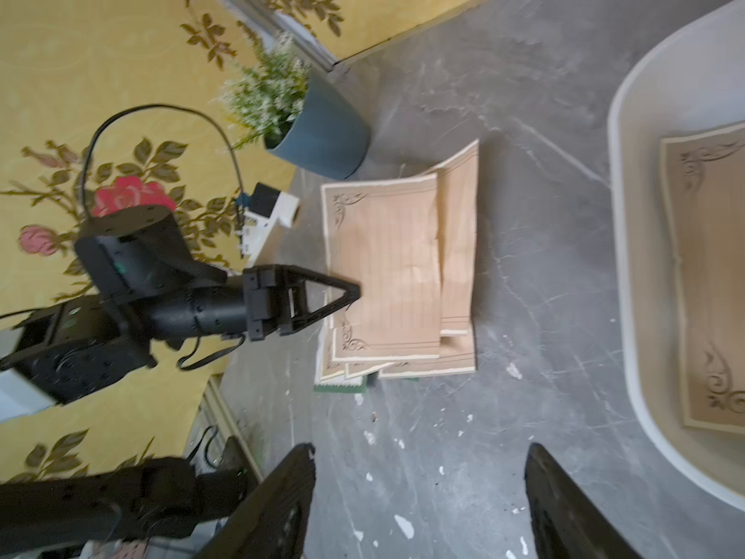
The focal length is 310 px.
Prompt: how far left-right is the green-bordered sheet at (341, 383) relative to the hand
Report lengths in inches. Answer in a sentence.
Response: The left-right offset of the green-bordered sheet at (341, 383) with respect to the end effector is 3.6 in left.

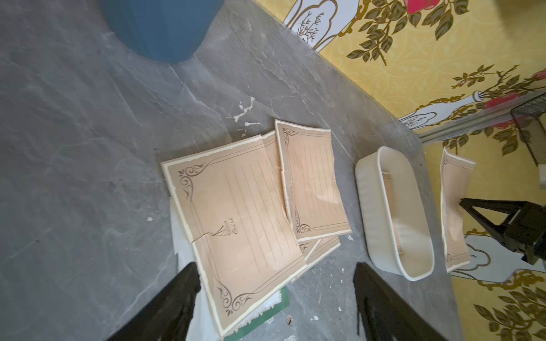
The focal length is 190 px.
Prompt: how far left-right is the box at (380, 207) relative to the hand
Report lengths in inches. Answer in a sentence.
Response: The left-right offset of the box at (380, 207) with respect to the end effector is 7.7 in right.

